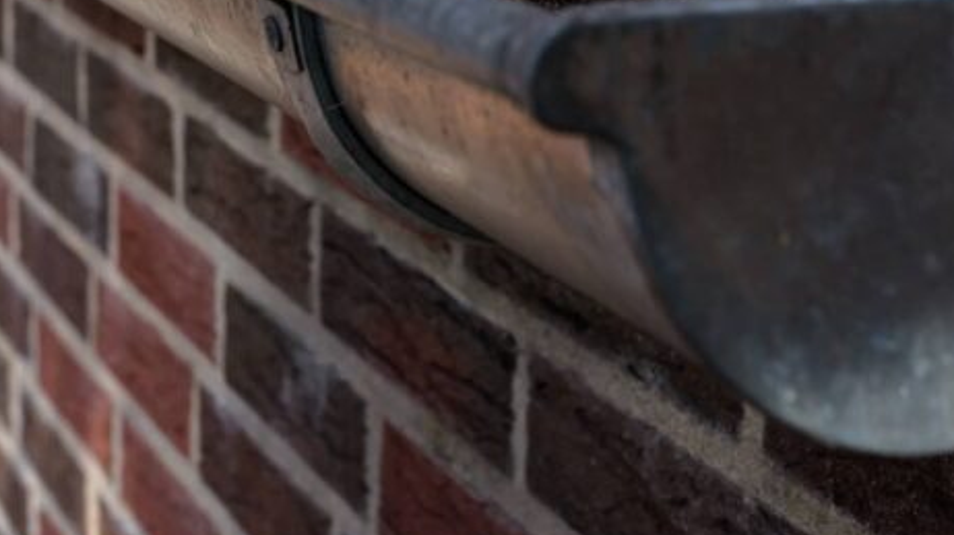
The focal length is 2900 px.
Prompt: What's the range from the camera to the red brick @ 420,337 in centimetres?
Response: 124.2 cm.

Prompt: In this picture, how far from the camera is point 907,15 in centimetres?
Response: 72.4 cm.

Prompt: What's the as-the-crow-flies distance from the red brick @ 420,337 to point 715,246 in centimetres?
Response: 54.1 cm.

